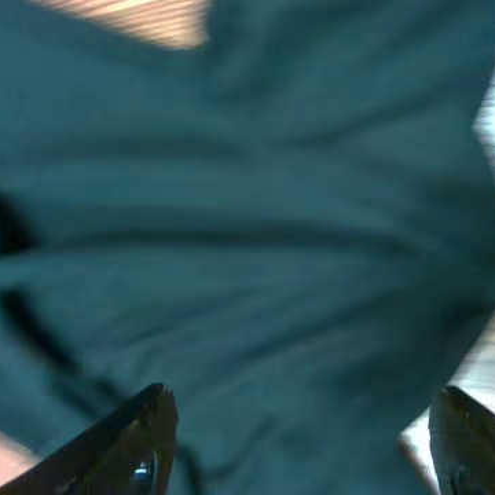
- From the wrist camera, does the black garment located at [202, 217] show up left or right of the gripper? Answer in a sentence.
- The answer is left.
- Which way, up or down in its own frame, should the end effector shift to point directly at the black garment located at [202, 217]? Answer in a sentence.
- Move down.
